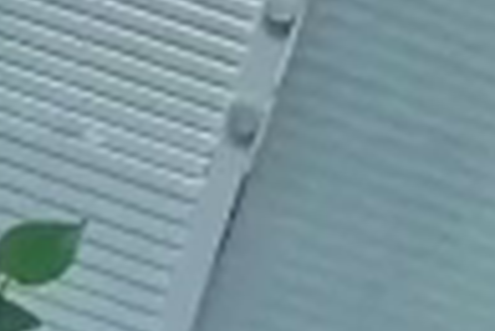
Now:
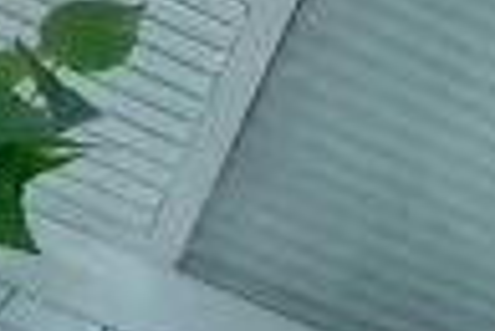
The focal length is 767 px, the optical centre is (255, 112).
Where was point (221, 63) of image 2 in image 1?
[186, 239]
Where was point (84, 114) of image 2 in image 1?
[25, 325]
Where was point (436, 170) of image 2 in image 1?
out of view
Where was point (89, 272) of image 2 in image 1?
out of view
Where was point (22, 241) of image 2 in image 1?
out of view
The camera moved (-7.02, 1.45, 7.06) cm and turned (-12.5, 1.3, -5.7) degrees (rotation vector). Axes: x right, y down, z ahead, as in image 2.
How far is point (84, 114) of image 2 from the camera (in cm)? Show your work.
Match in image 1: (25, 325)
Lens distortion: too large to triangulate
Depth ≈ 39.7 cm
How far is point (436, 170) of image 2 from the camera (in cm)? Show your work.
Match in image 1: out of view, so can't triangulate
Depth ≈ 69.1 cm
